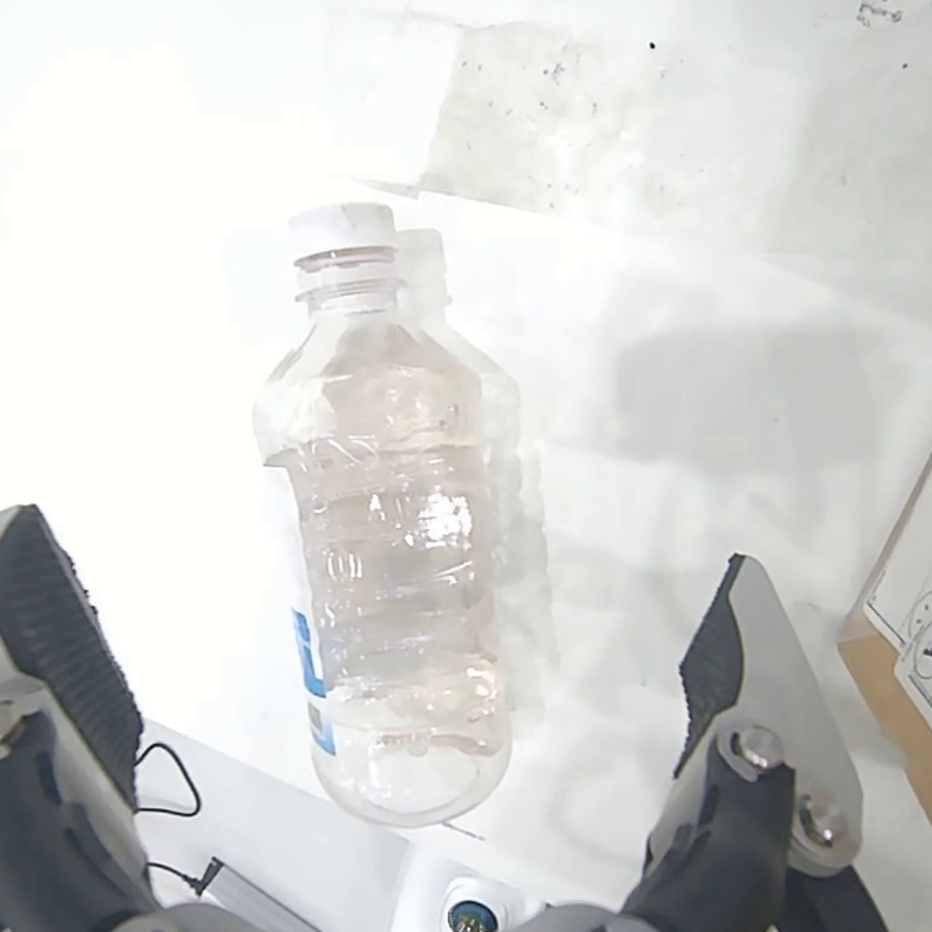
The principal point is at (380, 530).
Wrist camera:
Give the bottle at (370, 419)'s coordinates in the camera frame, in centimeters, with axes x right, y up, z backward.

-0.6, 2.8, -16.9

